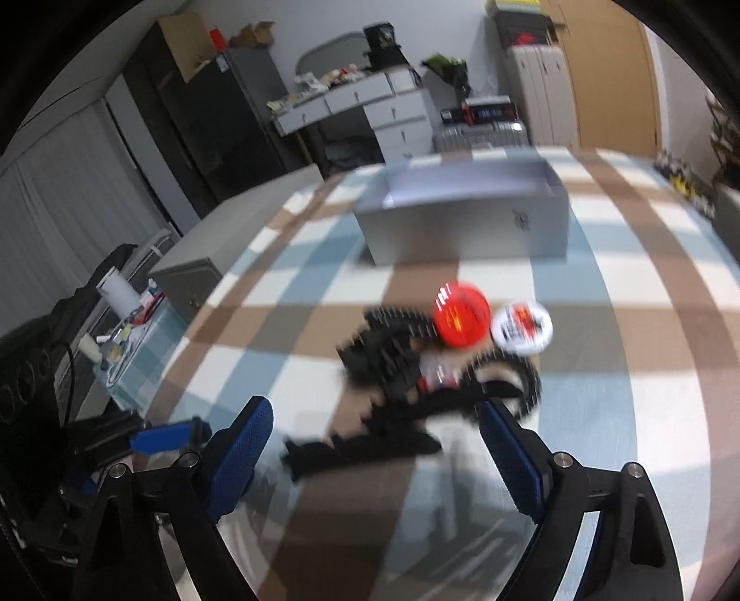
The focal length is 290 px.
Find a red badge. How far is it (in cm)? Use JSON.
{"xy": [461, 319], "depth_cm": 17.7}
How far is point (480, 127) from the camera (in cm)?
102.2
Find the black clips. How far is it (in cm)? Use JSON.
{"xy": [393, 361], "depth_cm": 16.4}
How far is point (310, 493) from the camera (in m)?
0.144
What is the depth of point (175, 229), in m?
2.507
